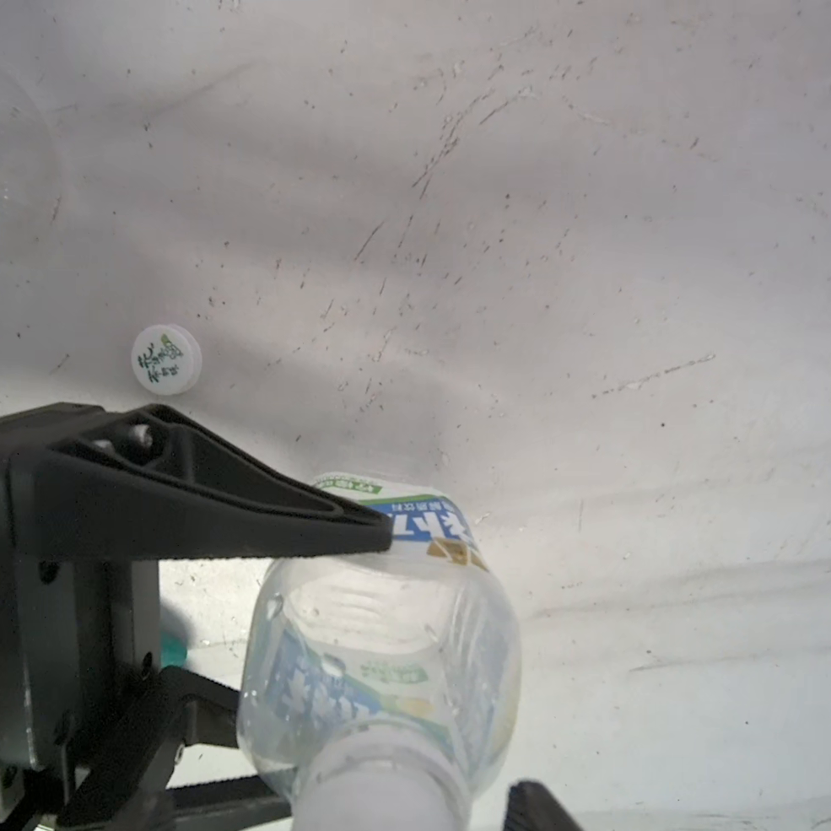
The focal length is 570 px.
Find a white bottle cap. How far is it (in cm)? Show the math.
Pixel: (168, 359)
Endpoints: (132, 359), (202, 359)
Size in the image = 202 - 132 = 70 px
Physical size ≈ 3.2 cm
Depth = focal length · physical size / size in the image = 570 · 3.2 / 70 = 26.1 cm
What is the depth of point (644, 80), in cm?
23.3
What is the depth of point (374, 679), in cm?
11.7
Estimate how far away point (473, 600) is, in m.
0.133
